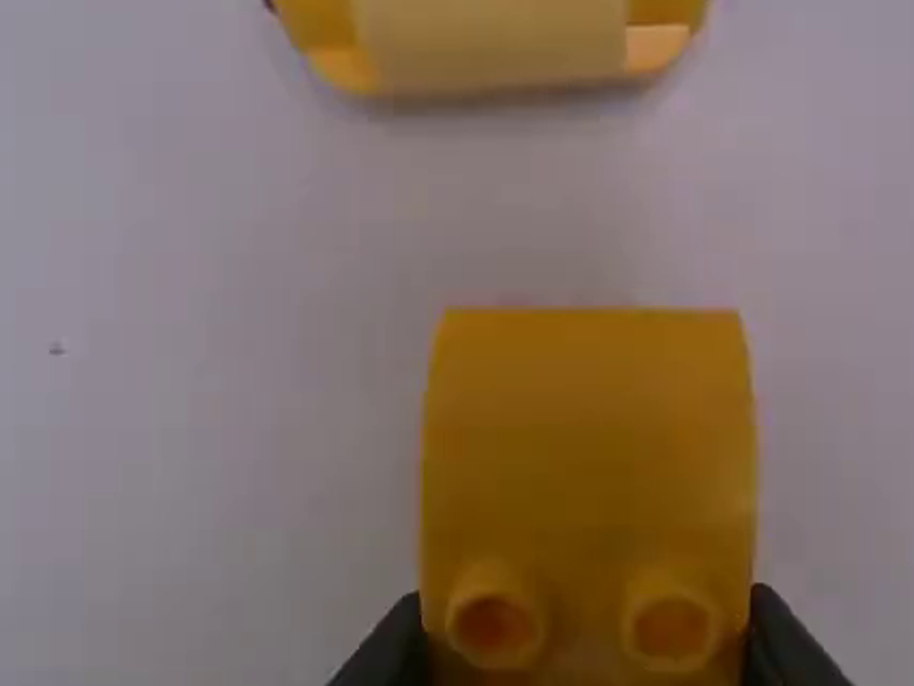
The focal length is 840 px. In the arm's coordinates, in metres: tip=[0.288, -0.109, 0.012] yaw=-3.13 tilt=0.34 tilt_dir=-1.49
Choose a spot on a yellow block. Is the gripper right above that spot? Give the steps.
Yellow block: pixel (592, 435)
Where the gripper would land: (588, 635)
Error right in the image ≈ 0.000 m
Error up in the image ≈ 0.026 m
Image right, in the arm's axes = (cos(yaw), sin(yaw)) = (cos(-3.13), sin(-3.13)) = (-1.000, -0.012)
Image up, in the arm's axes = (-sin(yaw), cos(yaw)) = (0.012, -1.000)
Move = error right × image right + error up × image up = 0.000 × (-1.000, -0.012) + 0.026 × (0.012, -1.000) = (0.000, -0.026) m
New position = tip + move = (0.288, -0.109) + (0.000, -0.026) = (0.288, -0.135) m
Distance to move = √(0.000² + (-0.026)²) = 0.026 m
Lined up (within 0.02 m)? 0.026 ≥ 0.02, so no
